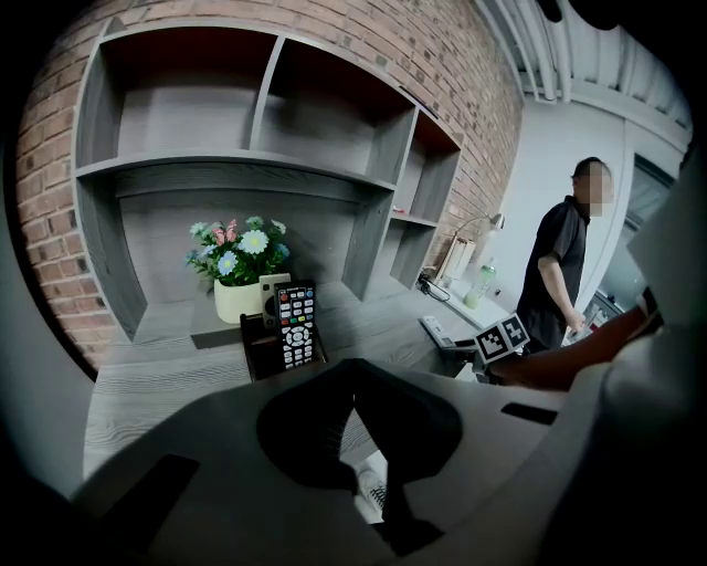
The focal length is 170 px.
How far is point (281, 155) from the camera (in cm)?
20.9
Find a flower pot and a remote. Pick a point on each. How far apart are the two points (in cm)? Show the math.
Flower pot: pixel (234, 301), depth ≈ 25.7 cm
Remote: pixel (293, 297), depth ≈ 18.3 cm
Offset in the image plane ≈ 14.0 cm
Depth offset = 25.7 - 18.3 = 7.4 cm
Straight-line distance = sqrt(offset in the image plane^2 + depth offset^2) = sqrt(14.0^2 + 7.4^2) = 15.8 cm
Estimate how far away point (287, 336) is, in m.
0.195
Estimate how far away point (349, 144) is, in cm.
36.6
